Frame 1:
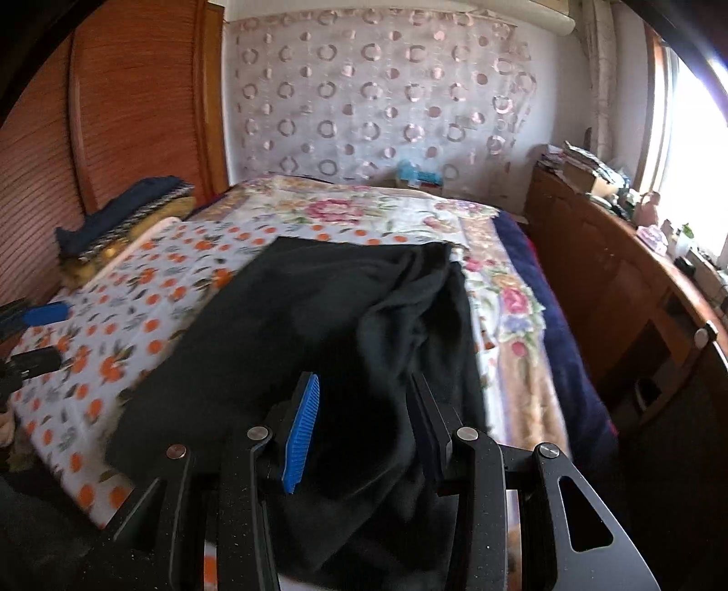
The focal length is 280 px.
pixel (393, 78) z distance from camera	4.9 feet
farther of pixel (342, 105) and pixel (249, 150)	pixel (249, 150)
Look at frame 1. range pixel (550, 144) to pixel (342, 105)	5.2 feet
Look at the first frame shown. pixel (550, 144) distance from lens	4.9 feet
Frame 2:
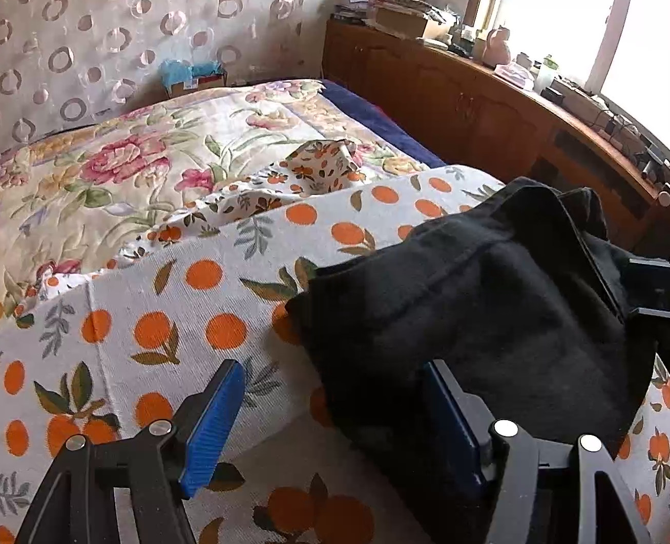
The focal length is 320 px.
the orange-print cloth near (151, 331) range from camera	0.4 feet
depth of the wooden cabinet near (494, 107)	3.4 feet
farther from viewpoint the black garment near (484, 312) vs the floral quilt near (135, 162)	the floral quilt
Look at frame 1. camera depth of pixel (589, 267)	3.6 feet
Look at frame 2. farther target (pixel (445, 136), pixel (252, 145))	pixel (445, 136)
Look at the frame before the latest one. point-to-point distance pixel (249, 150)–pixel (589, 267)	8.3 feet
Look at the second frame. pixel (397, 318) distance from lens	0.4 feet
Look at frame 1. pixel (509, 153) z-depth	5.4 feet
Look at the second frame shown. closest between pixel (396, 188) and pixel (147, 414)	pixel (147, 414)
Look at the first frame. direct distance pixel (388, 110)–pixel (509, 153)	3.1 feet
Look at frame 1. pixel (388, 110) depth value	5.5 feet
